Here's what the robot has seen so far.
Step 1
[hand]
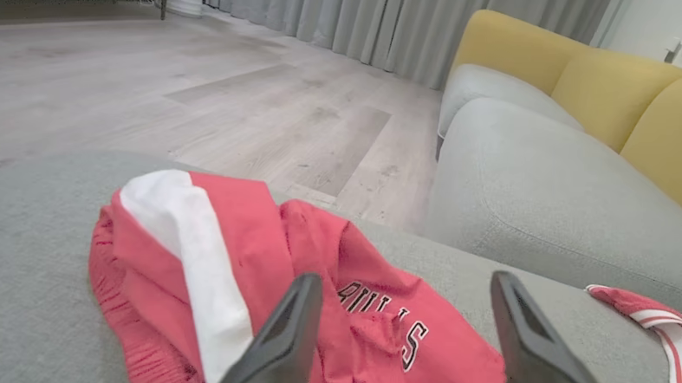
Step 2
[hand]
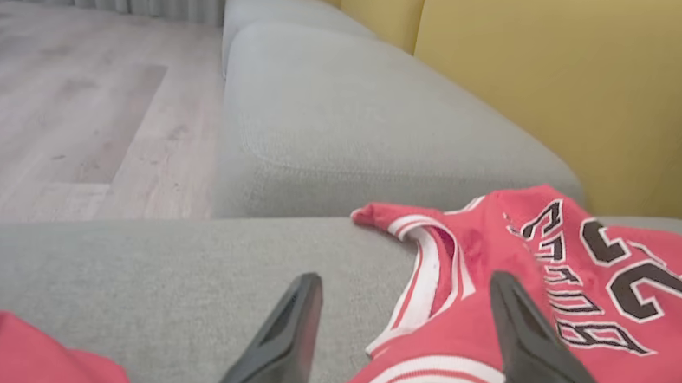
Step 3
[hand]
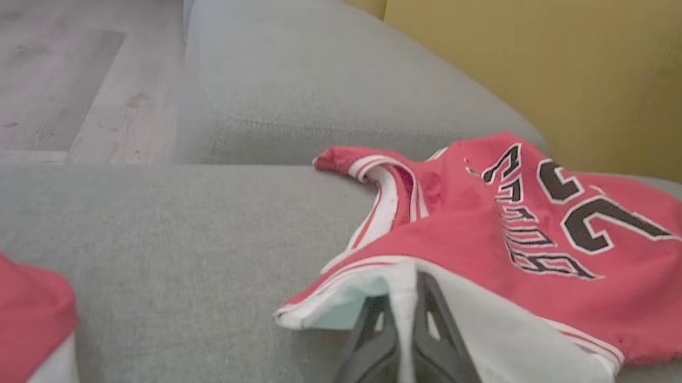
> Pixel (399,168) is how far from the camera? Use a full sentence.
From the viewpoint of this photo, pixel (399,168) is 30 cm away.
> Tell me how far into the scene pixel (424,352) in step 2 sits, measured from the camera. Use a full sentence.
Judging by eye, pixel (424,352) in step 2 is 17 cm from the camera.
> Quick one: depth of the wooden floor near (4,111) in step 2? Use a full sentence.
The z-distance from the camera to the wooden floor near (4,111) in step 2 is 141 cm.
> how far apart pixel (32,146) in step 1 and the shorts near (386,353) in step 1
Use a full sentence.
A straight line from pixel (32,146) in step 1 to the shorts near (386,353) in step 1 would be 118 cm long.
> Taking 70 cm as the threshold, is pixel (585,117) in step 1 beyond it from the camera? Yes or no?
yes
